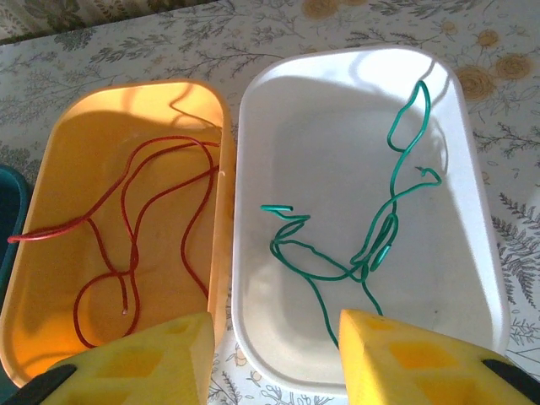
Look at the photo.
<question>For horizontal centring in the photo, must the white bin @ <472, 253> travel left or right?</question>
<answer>left</answer>
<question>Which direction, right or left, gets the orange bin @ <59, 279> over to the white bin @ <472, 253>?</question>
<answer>right</answer>
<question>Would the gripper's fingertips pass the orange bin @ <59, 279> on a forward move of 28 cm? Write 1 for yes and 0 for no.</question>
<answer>1</answer>
